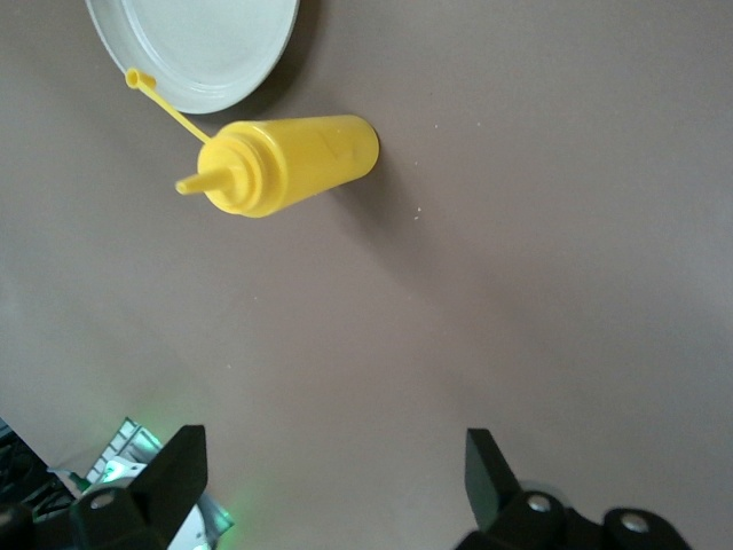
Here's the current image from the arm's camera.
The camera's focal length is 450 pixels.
Operator: For the TCP to reach the yellow squeeze bottle, what translation is needed in the TCP frame? (in millimetres) Format: JSON Use signs: + is right and down and forward.
Robot: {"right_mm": -41, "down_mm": -106, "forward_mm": 57}
